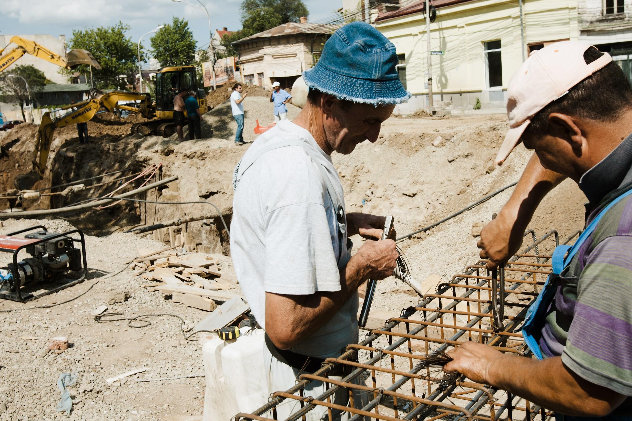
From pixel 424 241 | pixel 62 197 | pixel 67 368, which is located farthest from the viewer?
pixel 62 197

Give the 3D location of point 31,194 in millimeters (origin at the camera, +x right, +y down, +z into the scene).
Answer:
(-8931, -515, 17376)

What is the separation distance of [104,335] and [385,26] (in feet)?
77.3

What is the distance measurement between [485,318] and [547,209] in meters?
4.20

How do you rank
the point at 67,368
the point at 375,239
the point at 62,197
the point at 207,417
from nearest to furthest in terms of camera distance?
the point at 375,239 → the point at 207,417 → the point at 67,368 → the point at 62,197

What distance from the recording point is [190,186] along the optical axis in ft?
50.9

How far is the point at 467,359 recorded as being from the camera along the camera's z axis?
65.1 inches

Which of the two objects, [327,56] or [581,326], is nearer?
[581,326]

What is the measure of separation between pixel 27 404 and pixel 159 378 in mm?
1146

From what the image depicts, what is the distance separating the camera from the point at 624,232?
1231 mm

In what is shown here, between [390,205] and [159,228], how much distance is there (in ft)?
16.7

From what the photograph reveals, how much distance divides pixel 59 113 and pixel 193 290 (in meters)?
43.8

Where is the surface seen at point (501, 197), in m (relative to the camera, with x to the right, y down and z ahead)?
(3.33, -0.24, 9.70)

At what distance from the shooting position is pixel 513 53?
71.5 feet

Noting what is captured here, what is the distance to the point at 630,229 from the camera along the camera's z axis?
4.01 ft

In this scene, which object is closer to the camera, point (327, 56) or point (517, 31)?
point (327, 56)

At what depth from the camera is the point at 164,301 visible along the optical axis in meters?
7.70

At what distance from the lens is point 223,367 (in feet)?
9.13

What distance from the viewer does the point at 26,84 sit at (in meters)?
58.1

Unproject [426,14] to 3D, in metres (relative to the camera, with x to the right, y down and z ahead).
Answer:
(4.80, -8.56, 23.40)

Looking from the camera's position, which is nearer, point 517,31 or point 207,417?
point 207,417

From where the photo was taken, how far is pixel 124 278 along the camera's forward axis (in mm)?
8529

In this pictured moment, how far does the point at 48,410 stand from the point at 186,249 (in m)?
8.20
